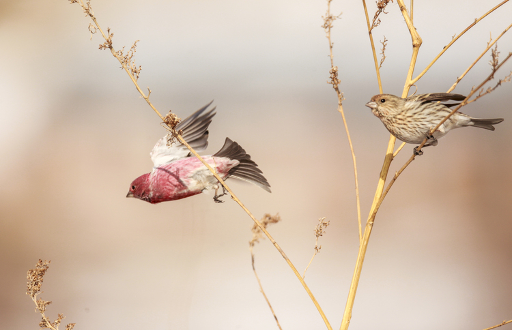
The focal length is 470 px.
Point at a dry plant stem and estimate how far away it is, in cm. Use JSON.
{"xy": [355, 169], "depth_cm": 45.3}
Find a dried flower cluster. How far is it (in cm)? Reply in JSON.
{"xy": [317, 235], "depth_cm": 43.9}
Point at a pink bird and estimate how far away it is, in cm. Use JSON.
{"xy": [190, 169], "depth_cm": 49.5}
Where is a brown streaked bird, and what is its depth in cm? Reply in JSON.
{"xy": [423, 116], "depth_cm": 50.7}
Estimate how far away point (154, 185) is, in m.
0.490
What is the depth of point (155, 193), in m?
0.489
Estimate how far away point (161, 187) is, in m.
0.490
